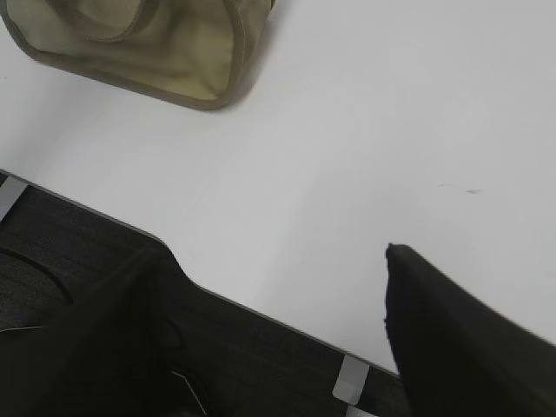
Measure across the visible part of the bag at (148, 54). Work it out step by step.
Physical size ≈ 22.4 cm
Edge pixels: (28, 54), (254, 54)
Apparent size = 254 - 28 = 226 px
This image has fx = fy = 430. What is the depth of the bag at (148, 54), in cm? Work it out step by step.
Distance = focal length * physical size / apparent size = 430 * 22.4 / 226 = 42.6 cm
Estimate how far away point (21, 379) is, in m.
0.065
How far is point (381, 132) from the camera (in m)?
0.408
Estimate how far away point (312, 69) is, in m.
0.436
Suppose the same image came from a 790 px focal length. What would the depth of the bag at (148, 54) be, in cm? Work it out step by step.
Distance = focal length * physical size / apparent size = 790 * 22.4 / 226 = 78.3 cm
